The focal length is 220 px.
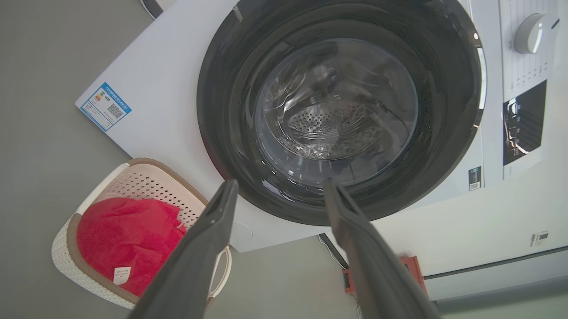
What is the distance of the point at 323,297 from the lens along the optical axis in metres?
1.306

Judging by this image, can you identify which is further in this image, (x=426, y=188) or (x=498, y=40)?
(x=426, y=188)

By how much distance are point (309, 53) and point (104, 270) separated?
0.538 metres

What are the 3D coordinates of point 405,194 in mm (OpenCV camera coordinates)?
(269, 55, 483)

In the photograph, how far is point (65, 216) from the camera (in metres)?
0.412

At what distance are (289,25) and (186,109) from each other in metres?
0.265

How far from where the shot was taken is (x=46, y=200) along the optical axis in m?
0.396

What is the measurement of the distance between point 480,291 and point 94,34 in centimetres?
313.0

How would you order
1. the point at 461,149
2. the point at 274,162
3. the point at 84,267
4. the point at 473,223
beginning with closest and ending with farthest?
1. the point at 84,267
2. the point at 461,149
3. the point at 274,162
4. the point at 473,223

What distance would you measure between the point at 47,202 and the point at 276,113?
0.481 m

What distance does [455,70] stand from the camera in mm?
343

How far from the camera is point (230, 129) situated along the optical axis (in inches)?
17.86

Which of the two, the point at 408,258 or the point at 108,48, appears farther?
the point at 408,258

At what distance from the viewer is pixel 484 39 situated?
13.78 inches

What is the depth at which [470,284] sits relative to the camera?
1.888 meters

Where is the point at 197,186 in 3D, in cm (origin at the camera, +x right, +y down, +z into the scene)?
(-23.4, 4.7, 59.0)

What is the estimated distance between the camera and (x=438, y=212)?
4.808ft

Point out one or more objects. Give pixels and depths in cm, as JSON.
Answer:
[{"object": "basket", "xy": [146, 181], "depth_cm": 48.5}]
